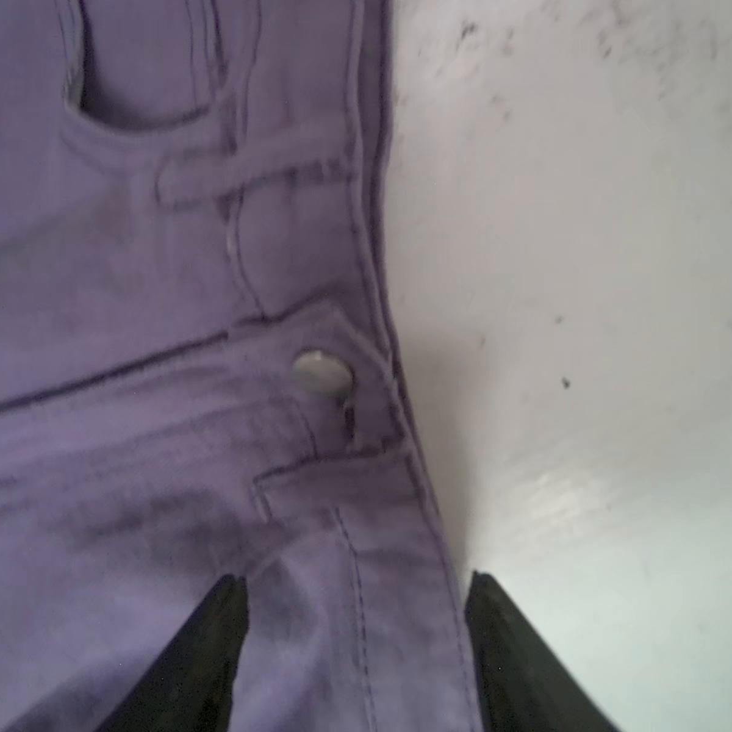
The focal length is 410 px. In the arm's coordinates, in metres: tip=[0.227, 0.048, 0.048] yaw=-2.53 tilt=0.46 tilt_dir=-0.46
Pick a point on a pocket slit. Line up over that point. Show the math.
Pocket slit: pixel (135, 114)
Spot straight below the gripper: (382, 531)
Gap right in the picture ≈ -0.075 m
Gap up in the picture ≈ 0.118 m
Picture right, in the arm's axes = (cos(yaw), sin(yaw)) = (cos(-2.53), sin(-2.53)) = (-0.819, -0.574)
Picture up, in the arm's axes = (-sin(yaw), cos(yaw)) = (0.574, -0.819)
Move = gap right × picture right + gap up × picture up = -0.075 × (-0.819, -0.574) + 0.118 × (0.574, -0.819) = (0.129, -0.054) m
Goal = tip + move = (0.227, 0.048) + (0.129, -0.054) = (0.356, -0.006) m
Length of the move = √(0.129² + (-0.054)²) = 0.140 m
Already lined up (within 0.02 m)? 0.140 ≥ 0.02, so no
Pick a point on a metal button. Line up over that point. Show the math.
Metal button: pixel (322, 373)
Spot straight below the gripper: (382, 531)
Gap right in the picture ≈ -0.018 m
Gap up in the picture ≈ 0.046 m
Picture right, in the arm's axes = (cos(yaw), sin(yaw)) = (cos(-2.53), sin(-2.53)) = (-0.819, -0.574)
Picture up, in the arm's axes = (-sin(yaw), cos(yaw)) = (0.574, -0.819)
Move = gap right × picture right + gap up × picture up = -0.018 × (-0.819, -0.574) + 0.046 × (0.574, -0.819) = (0.041, -0.027) m
Goal = tip + move = (0.227, 0.048) + (0.041, -0.027) = (0.268, 0.021) m
Length of the move = √(0.041² + (-0.027)²) = 0.049 m
Already lined up (within 0.02 m)? 0.049 ≥ 0.02, so no
